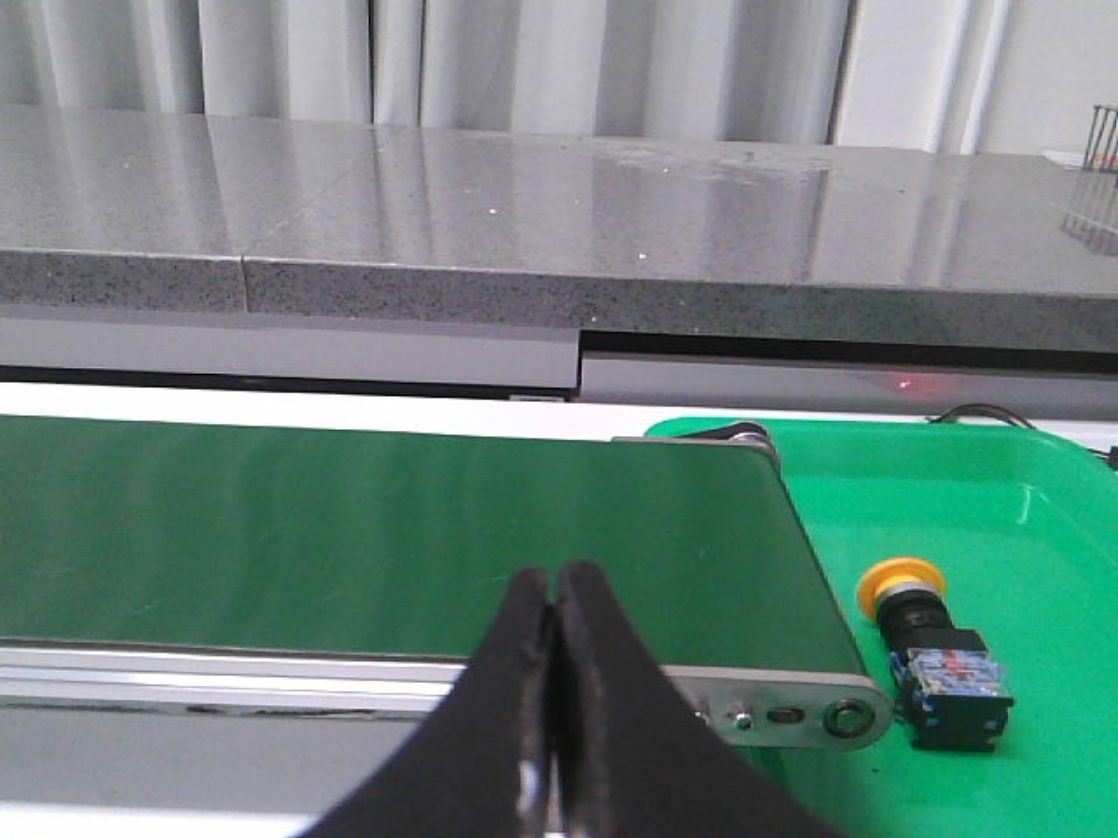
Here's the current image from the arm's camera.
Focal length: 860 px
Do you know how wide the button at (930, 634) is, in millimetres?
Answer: 38 mm
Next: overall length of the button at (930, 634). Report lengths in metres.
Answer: 0.084 m
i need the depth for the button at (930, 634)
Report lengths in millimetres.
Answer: 346 mm
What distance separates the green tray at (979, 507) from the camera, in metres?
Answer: 0.499 m
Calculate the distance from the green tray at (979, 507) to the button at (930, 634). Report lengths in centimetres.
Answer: 18.2 cm
